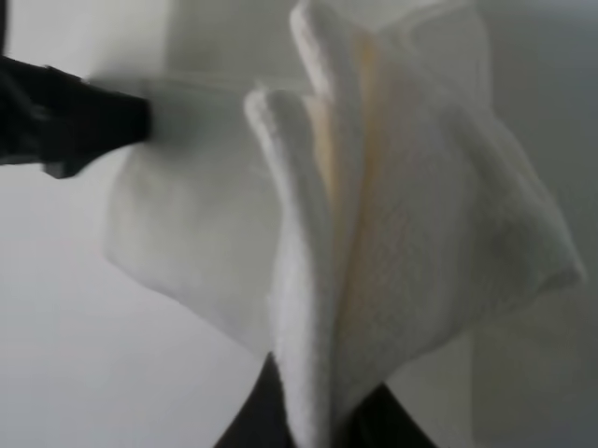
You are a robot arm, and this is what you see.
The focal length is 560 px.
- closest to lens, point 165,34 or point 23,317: point 165,34
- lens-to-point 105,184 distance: 38.0 cm
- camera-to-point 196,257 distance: 32.2 cm
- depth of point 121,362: 39.4 cm
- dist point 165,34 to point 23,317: 27.7 cm
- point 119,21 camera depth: 35.0 cm
